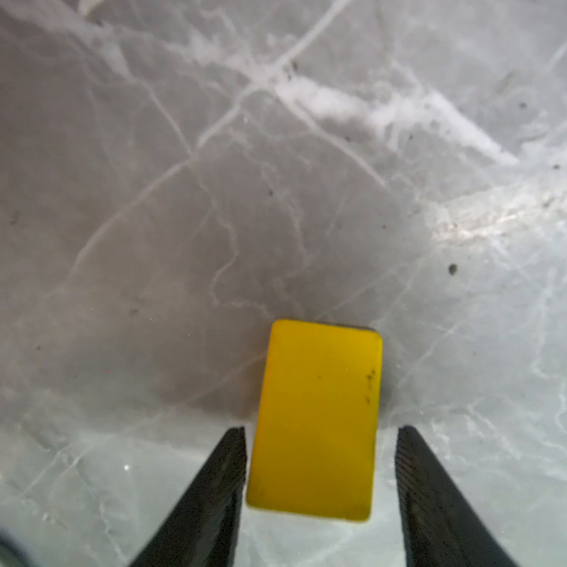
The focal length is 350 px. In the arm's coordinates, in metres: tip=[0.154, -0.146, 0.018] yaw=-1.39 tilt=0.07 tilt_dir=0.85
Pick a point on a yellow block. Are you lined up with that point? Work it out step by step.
Yellow block: pixel (315, 438)
Going straight down, the gripper lands at: (318, 451)
Offset right in the picture ≈ 0.000 m
Offset up in the picture ≈ 0.011 m
Picture right, in the arm's axes = (cos(yaw), sin(yaw)) = (cos(-1.39), sin(-1.39)) = (0.180, -0.984)
Picture up, in the arm's axes = (-sin(yaw), cos(yaw)) = (0.984, 0.180)
Move = offset right × picture right + offset up × picture up = 0.000 × (0.180, -0.984) + 0.011 × (0.984, 0.180) = (0.011, 0.002) m
Goal = tip + move = (0.154, -0.146) + (0.011, 0.002) = (0.165, -0.144) m
Length of the move = √(0.011² + 0.002²) = 0.011 m
Lined up (within 0.02 m)? 0.011 < 0.02, so yes
